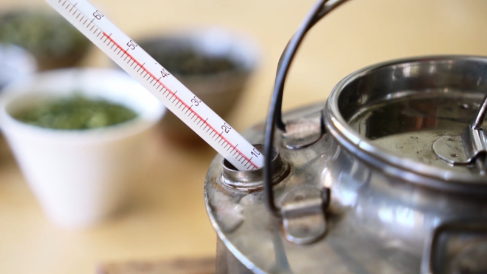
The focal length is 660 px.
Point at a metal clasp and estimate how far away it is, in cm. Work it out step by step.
Location: (305, 214)
Edges: (297, 243), (312, 187)
Size in pixels = √((312 - 297)² + (243 - 187)²) = 58 px
True size ≈ 1.7 cm
Distance = focal length × true size / size in pixels = 660 × 1.7 / 58 = 19.3 cm
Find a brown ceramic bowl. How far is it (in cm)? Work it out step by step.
Location: (204, 75)
Edges: (170, 138), (224, 31)
Size in pixels = √((224 - 170)² + (138 - 31)²) = 120 px
True size ≈ 7.7 cm
Distance = focal length × true size / size in pixels = 660 × 7.7 / 120 = 42.4 cm
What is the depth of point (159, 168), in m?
0.408
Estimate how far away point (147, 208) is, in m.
0.371
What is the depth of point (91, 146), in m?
0.317
